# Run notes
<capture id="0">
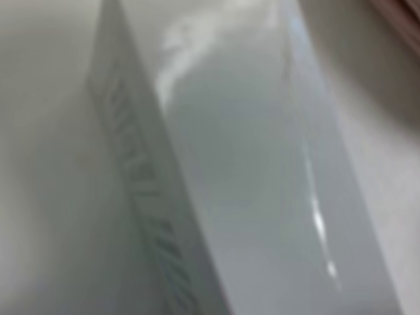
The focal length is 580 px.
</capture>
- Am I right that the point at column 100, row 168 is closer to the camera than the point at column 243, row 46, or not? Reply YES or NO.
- NO
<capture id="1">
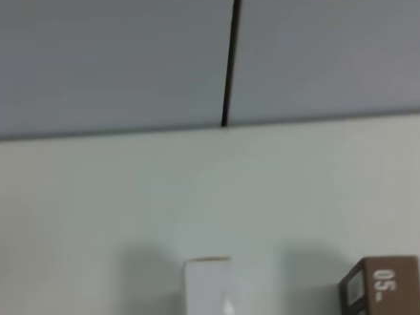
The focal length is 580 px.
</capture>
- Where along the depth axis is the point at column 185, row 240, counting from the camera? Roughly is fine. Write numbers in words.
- three hundred eighty-two millimetres
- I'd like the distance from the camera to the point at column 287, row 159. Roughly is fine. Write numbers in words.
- four hundred six millimetres
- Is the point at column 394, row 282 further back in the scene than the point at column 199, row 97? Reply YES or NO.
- NO
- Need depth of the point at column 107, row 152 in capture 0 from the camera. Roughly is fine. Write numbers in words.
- one hundred forty-four millimetres
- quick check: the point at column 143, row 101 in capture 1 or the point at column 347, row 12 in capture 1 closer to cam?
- the point at column 347, row 12 in capture 1
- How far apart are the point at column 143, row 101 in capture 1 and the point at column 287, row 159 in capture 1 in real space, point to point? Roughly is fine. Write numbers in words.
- one hundred ten millimetres
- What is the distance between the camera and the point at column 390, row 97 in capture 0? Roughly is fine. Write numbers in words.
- one hundred fifty-two millimetres
